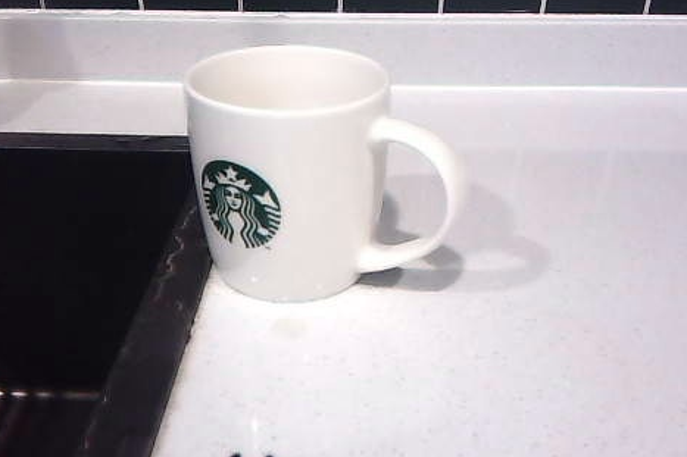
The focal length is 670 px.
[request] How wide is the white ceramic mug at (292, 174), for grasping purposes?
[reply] I'd estimate 10.6 centimetres.
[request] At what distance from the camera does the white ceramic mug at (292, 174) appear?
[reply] Roughly 25.5 centimetres from the viewpoint.
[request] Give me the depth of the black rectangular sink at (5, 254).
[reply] Around 46.2 centimetres.
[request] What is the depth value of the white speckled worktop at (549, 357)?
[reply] About 26.4 centimetres from the camera.
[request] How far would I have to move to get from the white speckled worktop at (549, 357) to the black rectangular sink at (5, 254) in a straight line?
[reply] It comes to 36.7 centimetres.
